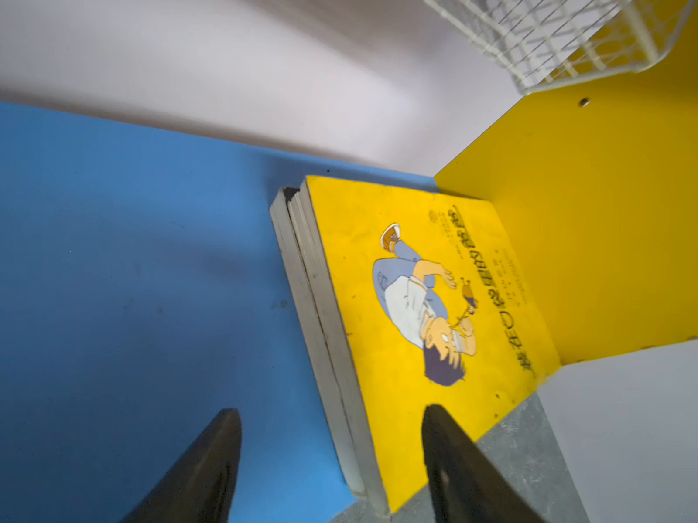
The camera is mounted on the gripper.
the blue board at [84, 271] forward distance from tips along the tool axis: 4.6 cm
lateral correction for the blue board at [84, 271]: left
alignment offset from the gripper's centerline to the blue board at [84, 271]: left: 9.8 cm; up: 2.9 cm
